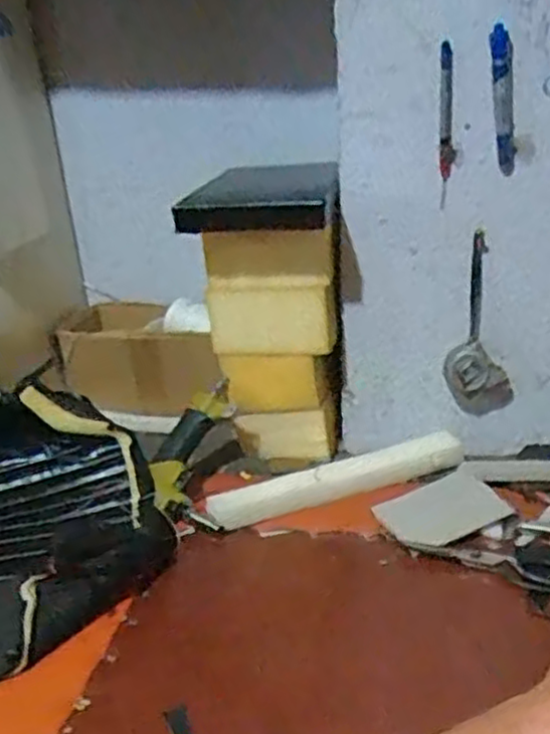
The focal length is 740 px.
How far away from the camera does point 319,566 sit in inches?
31.13

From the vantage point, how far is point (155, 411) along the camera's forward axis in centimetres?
110.5

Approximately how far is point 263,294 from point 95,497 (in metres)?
0.310

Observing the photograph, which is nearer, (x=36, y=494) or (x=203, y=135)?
(x=36, y=494)

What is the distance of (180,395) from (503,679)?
0.645 m

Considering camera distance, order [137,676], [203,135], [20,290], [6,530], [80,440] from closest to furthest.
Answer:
[137,676] < [6,530] < [80,440] < [203,135] < [20,290]

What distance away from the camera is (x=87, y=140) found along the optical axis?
1.125 metres

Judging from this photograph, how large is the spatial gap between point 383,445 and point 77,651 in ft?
1.581

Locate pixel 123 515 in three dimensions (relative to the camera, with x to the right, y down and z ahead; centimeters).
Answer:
(-16.8, 16.7, 82.3)

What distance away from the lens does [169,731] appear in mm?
591

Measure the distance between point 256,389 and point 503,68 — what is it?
46.3 cm

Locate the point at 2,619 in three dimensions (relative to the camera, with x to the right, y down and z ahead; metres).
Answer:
(-0.256, 0.240, 0.691)

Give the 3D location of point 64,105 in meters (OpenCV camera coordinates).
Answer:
(-0.279, -0.344, 1.094)

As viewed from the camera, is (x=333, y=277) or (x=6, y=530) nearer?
(x=6, y=530)

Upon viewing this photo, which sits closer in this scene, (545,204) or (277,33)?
(545,204)

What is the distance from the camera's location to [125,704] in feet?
2.056

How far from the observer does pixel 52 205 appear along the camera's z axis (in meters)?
1.214

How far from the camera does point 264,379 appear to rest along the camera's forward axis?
94.7 cm

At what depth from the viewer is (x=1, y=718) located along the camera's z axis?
62.0 cm

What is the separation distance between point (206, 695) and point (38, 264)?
32.38 inches

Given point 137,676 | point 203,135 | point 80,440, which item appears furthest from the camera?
point 203,135

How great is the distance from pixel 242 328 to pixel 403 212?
9.42 inches

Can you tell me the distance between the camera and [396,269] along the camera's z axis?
0.941m
